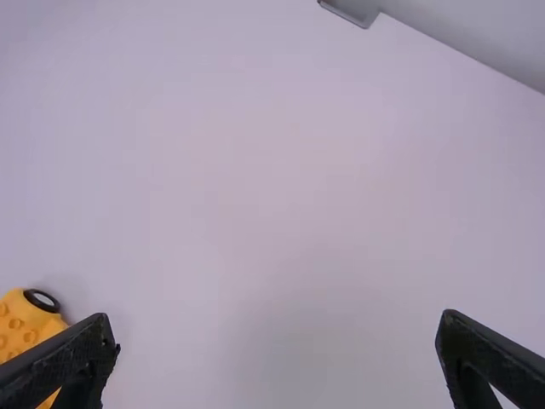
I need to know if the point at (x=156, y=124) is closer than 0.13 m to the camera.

no

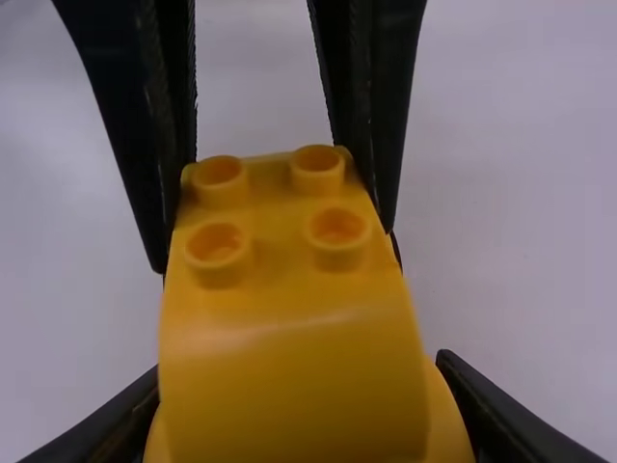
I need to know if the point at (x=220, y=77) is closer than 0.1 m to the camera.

no

